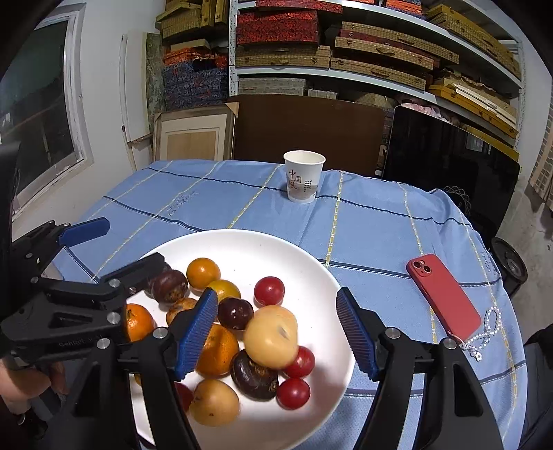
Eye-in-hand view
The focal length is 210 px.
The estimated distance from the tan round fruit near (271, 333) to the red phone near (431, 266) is 26.4 cm.
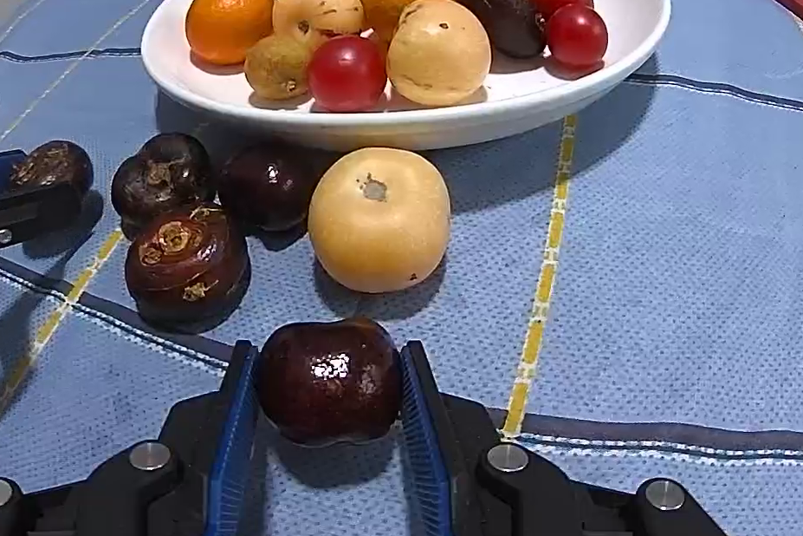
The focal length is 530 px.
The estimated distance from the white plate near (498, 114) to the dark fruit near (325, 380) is 9.2 cm.
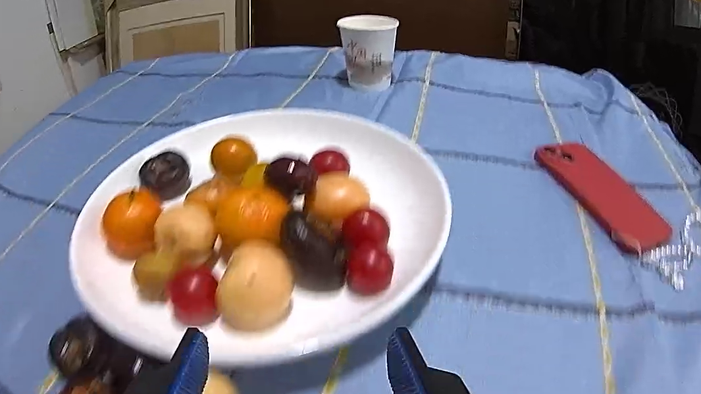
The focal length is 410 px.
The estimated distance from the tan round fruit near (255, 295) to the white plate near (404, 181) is 14.7 cm.
